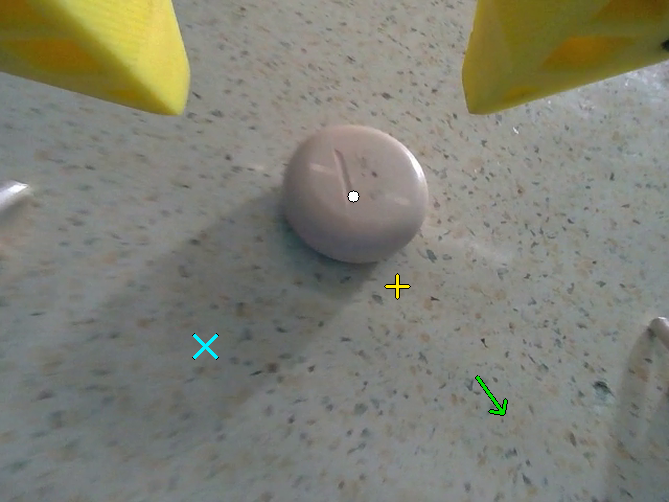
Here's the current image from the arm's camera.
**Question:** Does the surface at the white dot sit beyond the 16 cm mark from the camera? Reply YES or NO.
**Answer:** NO.

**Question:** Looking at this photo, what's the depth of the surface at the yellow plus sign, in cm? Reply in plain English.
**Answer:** The distance from the camera to the surface at the yellow plus sign is 14.1 cm.

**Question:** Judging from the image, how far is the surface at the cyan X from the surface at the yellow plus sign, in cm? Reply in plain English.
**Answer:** A straight line from the surface at the cyan X to the surface at the yellow plus sign would be 6.5 cm long.

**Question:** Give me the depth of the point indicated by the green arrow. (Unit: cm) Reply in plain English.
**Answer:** The point indicated by the green arrow sits 12.9 cm from the camera.

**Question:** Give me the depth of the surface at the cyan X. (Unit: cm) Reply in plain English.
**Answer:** The depth of the surface at the cyan X is 12.3 cm.

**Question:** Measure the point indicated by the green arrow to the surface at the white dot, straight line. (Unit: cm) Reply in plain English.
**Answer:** The real-world distance between the point indicated by the green arrow and the surface at the white dot is approximately 8.4 cm.

